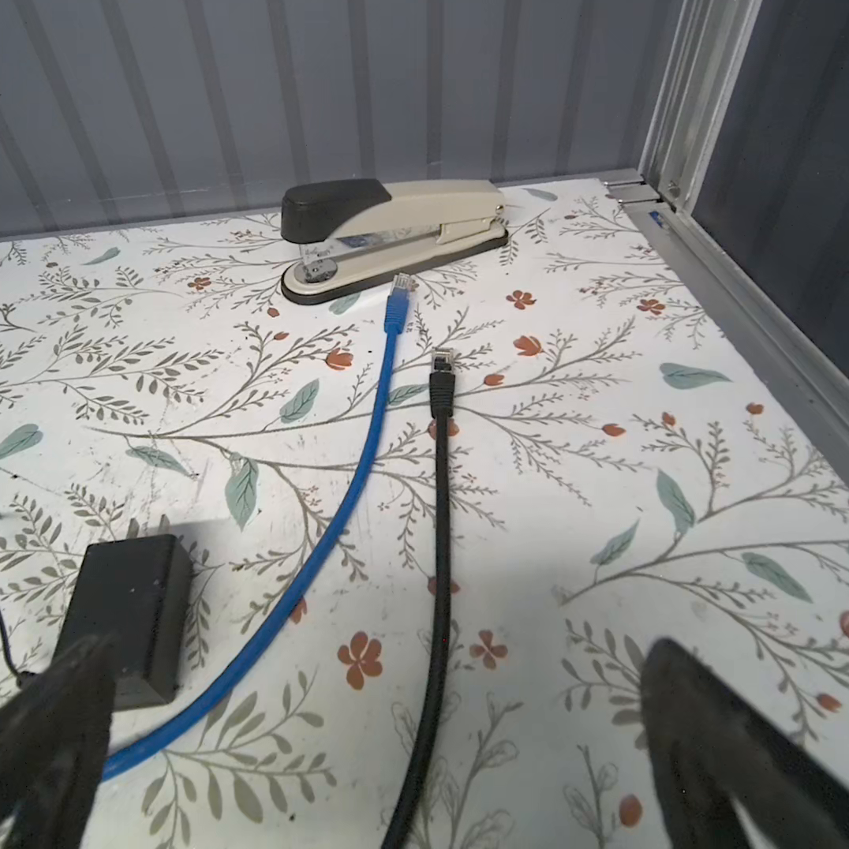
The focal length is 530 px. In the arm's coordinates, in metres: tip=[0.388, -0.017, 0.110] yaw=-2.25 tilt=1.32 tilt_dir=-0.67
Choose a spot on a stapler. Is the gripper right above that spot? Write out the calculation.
Stapler: at (371, 229)
Where the gripper would land: (390, 809)
Error right in the picture ≈ -0.002 m
Error up in the picture ≈ 0.258 m
Picture right, in the arm's axes = (cos(yaw), sin(yaw)) = (cos(-2.25), sin(-2.25)) = (-0.628, -0.778)
Picture up, in the arm's axes = (-sin(yaw), cos(yaw)) = (0.778, -0.628)
Move = error right · picture right + error up · picture up = -0.002 · (-0.628, -0.778) + 0.258 · (0.778, -0.628) = (0.202, -0.160) m
New position = tip + move = (0.388, -0.017) + (0.202, -0.160) = (0.590, -0.177) m
Length of the move = √(0.202² + (-0.160)²) = 0.258 m
Lined up (within 0.02 m)? 0.258 ≥ 0.02, so no
